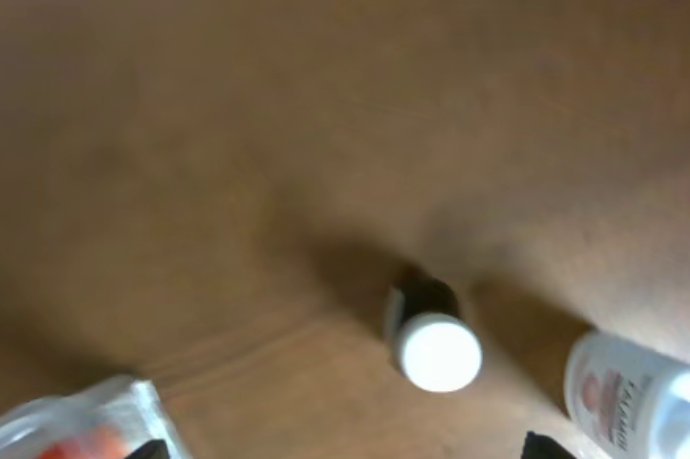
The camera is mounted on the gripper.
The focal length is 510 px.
If someone behind the camera can't find the white bottle at (643, 403), should I say check to the left or right of the white cap at (437, 348)? -> right
Loading items starting from the right side of the image, is the white bottle at (643, 403) loaded before or after the white cap at (437, 348)? -> before
